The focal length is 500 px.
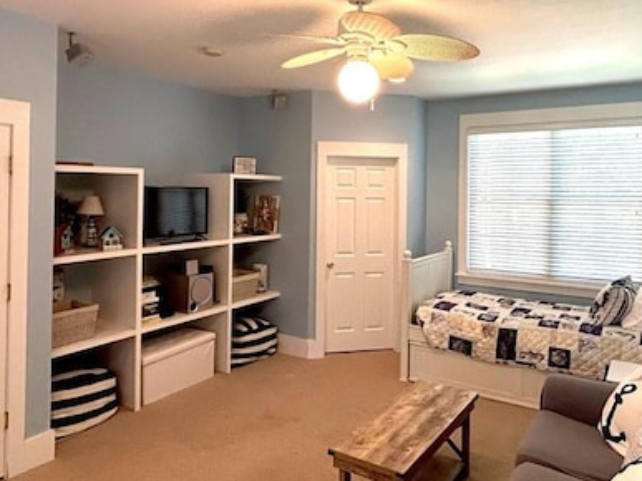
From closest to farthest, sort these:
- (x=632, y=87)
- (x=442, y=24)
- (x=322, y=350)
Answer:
(x=442, y=24), (x=632, y=87), (x=322, y=350)

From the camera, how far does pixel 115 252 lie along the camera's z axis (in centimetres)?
352

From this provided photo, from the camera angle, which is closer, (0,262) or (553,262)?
(0,262)

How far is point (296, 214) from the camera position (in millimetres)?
4853

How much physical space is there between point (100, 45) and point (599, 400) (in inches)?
145

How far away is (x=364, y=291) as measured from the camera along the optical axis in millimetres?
5012

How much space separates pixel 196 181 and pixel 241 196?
69 cm

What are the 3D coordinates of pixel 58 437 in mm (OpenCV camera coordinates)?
(-1603, 1190, 3384)

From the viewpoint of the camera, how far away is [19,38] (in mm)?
2728

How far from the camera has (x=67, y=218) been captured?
3.64 m

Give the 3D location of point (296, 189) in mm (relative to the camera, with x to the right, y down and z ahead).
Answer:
(-228, -501, 4835)

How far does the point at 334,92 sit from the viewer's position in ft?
15.3

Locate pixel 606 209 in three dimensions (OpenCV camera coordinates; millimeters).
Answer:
(2532, -278, 4291)

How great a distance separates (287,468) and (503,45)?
285cm

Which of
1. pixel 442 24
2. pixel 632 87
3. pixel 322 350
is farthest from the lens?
pixel 322 350

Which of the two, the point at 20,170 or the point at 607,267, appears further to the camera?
the point at 607,267

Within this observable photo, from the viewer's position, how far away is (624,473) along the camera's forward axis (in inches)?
66.9

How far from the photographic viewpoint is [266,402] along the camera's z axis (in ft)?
12.9

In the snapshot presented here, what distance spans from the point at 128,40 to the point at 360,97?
1.94m

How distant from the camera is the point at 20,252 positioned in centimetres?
289

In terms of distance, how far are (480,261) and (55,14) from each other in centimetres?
405

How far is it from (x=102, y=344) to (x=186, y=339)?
2.61 feet
